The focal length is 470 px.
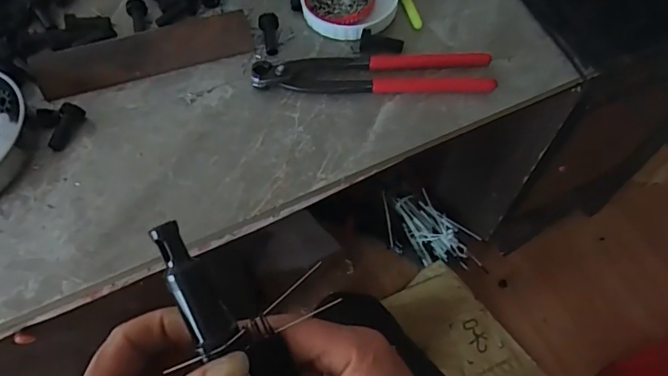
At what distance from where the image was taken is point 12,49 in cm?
42.5

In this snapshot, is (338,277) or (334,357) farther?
(338,277)

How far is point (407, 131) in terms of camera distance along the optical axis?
1.246ft

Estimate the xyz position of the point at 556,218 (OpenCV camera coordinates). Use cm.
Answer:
(51.4, 7.1, 109.3)

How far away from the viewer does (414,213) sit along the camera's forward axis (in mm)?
1166

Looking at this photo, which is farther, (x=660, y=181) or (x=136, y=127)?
(x=660, y=181)

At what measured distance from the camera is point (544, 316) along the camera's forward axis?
109.4 centimetres

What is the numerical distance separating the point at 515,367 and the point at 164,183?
36.87 inches

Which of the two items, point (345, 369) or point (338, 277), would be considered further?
point (338, 277)

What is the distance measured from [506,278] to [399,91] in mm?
861

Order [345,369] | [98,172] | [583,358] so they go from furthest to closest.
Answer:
[583,358] → [98,172] → [345,369]

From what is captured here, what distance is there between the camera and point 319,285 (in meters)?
1.152

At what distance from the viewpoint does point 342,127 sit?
38.2cm

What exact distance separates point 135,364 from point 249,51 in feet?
0.955

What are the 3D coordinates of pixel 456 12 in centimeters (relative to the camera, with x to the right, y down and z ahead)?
(11.5, -16.4, 44.2)

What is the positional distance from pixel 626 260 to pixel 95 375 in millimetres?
1398

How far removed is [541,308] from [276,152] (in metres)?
0.948

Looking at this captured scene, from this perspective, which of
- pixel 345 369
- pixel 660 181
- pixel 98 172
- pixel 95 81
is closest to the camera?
pixel 345 369

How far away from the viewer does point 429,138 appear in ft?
1.235

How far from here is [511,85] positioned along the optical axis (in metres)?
0.397

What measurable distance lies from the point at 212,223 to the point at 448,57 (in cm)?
23.8

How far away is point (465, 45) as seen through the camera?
425 mm

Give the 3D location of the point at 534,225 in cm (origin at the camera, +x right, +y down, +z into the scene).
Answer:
(45.6, 8.4, 107.3)
